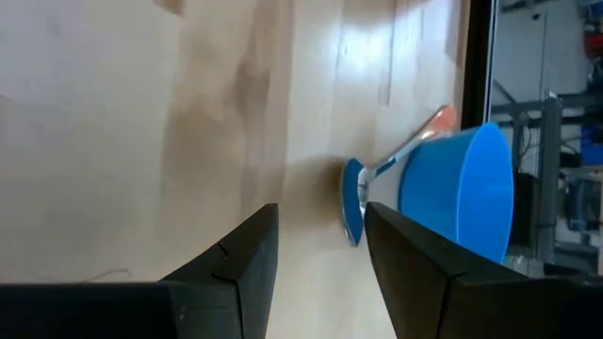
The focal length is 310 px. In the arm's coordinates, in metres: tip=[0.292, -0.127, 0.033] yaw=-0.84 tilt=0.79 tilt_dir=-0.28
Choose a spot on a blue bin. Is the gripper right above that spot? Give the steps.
Blue bin: at (455, 193)
Where the gripper would land: (250, 206)
Error right in the picture ≈ 0.115 m
Error up in the picture ≈ 0.004 m
Picture right, in the arm's axes = (cos(yaw), sin(yaw)) = (cos(-0.84), sin(-0.84)) = (0.667, -0.745)
Picture up, in the arm's axes = (-sin(yaw), cos(yaw)) = (0.745, 0.667)
Move = error right × picture right + error up × picture up = 0.115 × (0.667, -0.745) + 0.004 × (0.745, 0.667) = (0.080, -0.083) m
Target = tip + move = (0.292, -0.127) + (0.080, -0.083) = (0.372, -0.210) m
Distance to move = √(0.080² + (-0.083)²) = 0.115 m
Lined up (within 0.02 m)? 0.115 ≥ 0.02, so no
